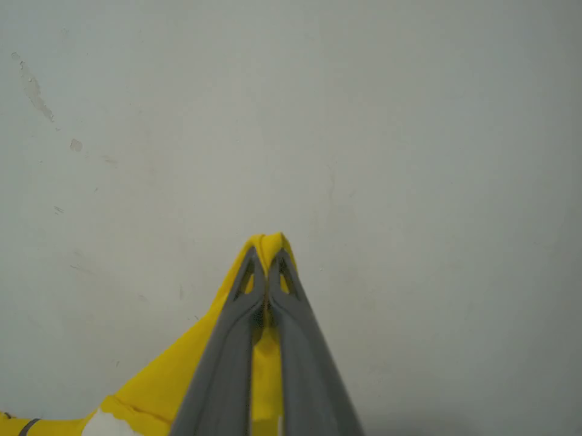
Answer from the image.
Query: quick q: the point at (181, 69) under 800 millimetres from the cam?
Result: Yes
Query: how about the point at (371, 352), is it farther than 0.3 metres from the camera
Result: Yes
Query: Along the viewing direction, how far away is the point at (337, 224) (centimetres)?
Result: Somewhere near 42.2 centimetres.
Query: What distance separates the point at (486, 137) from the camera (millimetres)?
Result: I'd estimate 398 millimetres.
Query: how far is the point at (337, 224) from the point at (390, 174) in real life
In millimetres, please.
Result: About 94 millimetres apart.
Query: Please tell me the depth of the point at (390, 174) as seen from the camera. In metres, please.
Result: It's about 0.405 metres away.
